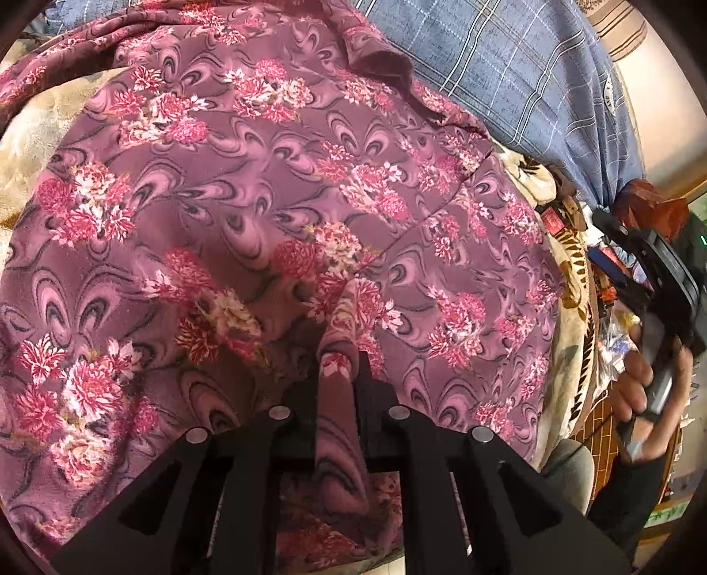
### Give me the range from the camera to pixel column 388, row 66.
Around 8.2 inches.

### Does pixel column 195, row 260 appear deeper in the image than pixel column 527, row 127?
Nope.

### Estimate how far from the lens pixel column 269, row 70 is.
Around 5.8 inches.

### How far away from the viewer does pixel column 142, row 335 sit?
Around 3.2 inches.

### Given 1 inch, is pixel column 275, row 454 nearer the camera than that?
Nope.

### Estimate the camera's range to pixel column 197, row 474.
Around 2.0 inches.

